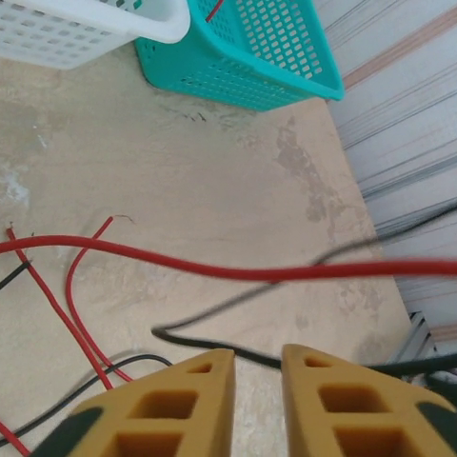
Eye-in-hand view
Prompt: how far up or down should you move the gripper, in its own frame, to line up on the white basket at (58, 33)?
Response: up: 79mm

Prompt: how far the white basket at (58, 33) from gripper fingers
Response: 236mm

